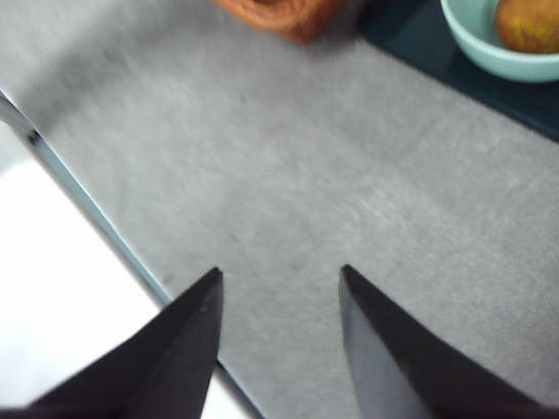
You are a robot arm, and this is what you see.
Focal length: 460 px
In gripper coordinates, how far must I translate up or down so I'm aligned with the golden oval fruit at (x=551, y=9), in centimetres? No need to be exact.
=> 6 centimetres up
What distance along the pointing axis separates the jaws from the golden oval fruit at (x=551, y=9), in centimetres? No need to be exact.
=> 19 centimetres
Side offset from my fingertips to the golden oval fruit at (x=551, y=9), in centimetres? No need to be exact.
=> 16 centimetres to the right
